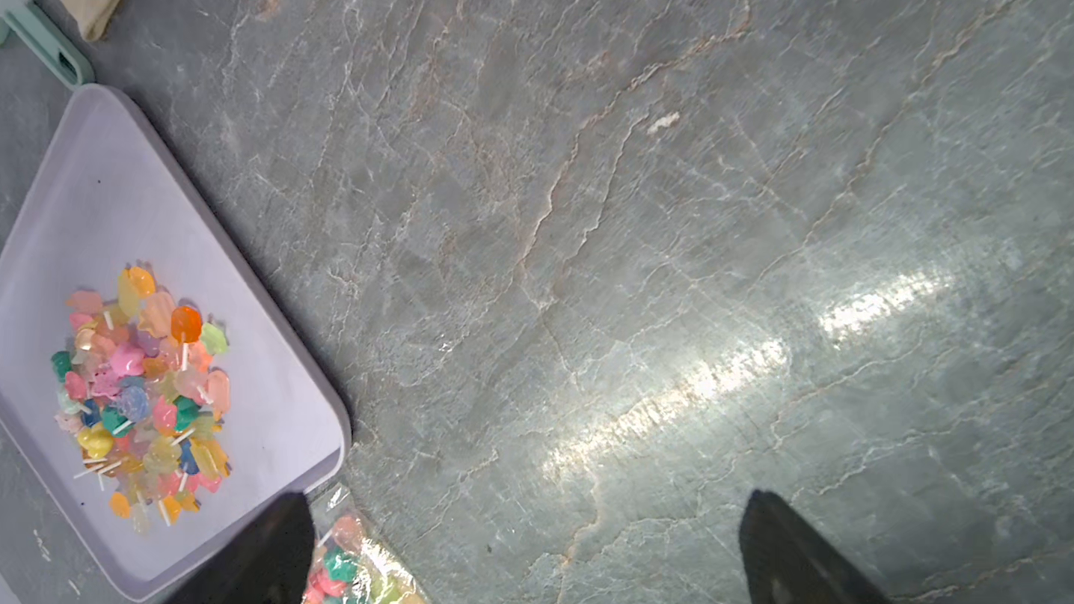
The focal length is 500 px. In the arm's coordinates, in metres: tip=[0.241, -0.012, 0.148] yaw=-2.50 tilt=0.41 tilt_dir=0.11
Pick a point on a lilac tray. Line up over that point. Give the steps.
Lilac tray: at (111, 177)
Where the gripper would land: (634, 284)
Offset right in the picture ≈ -0.336 m
Offset up in the picture ≈ 0.026 m
Picture right, in the arm's axes = (cos(yaw), sin(yaw)) = (cos(-2.50), sin(-2.50)) = (-0.801, -0.598)
Picture up, in the arm's axes = (-sin(yaw), cos(yaw)) = (0.598, -0.801)
Move = offset right × picture right + offset up × picture up = -0.336 × (-0.801, -0.598) + 0.026 × (0.598, -0.801) = (0.285, 0.180) m
Goal = tip + move = (0.241, -0.012) + (0.285, 0.180) = (0.526, 0.168) m
Distance to move = √(0.285² + 0.180²) = 0.337 m
Lined up before the move (within 0.02 m)? 0.337 ≥ 0.02, so no
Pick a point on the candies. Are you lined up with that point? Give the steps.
Candies: at (142, 395)
Where the gripper would land: (634, 284)
Offset right in the picture ≈ -0.351 m
Offset up in the picture ≈ -0.126 m
Picture right, in the arm's axes = (cos(yaw), sin(yaw)) = (cos(-2.50), sin(-2.50)) = (-0.801, -0.598)
Picture up, in the arm's axes = (-sin(yaw), cos(yaw)) = (0.598, -0.801)
Move = offset right × picture right + offset up × picture up = -0.351 × (-0.801, -0.598) + (-0.126) × (0.598, -0.801) = (0.206, 0.311) m
Goal = tip + move = (0.241, -0.012) + (0.206, 0.311) = (0.447, 0.299) m
Distance to move = √(0.206² + 0.311²) = 0.373 m
Lined up (within 0.02 m)? 0.373 ≥ 0.02, so no
